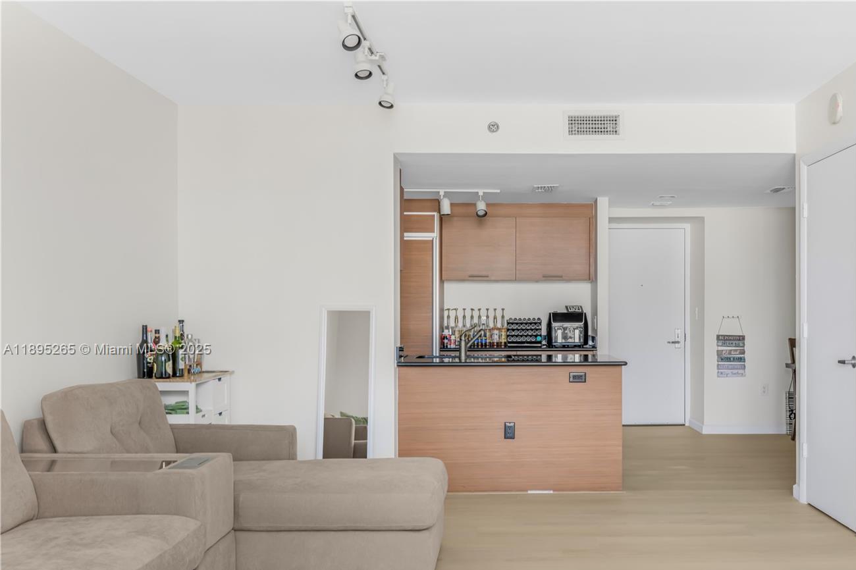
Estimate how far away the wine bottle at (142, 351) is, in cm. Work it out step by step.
Opposite edges: (143, 324), (141, 378)
True span: about 33.4 cm
Span in the image = sqrt((143 - 141)^2 + (378 - 324)^2) = 54 px
Focal length: about 820 px
Depth = focal length * true span / span in the image = 820 * 33.4 / 54 = 507.2 cm
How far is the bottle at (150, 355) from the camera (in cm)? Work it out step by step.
Opposite edges: (148, 326), (147, 378)
True span: about 31.4 cm
Span in the image = sqrt((148 - 147)^2 + (378 - 326)^2) = 52 px
Depth = focal length * true span / span in the image = 820 * 31.4 / 52 = 495.2 cm
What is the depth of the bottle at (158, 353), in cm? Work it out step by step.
Opposite edges: (159, 329), (159, 378)
True span: about 30.4 cm
Span in the image = 378 - 329 = 49 px
Depth = focal length * true span / span in the image = 820 * 30.4 / 49 = 508.7 cm
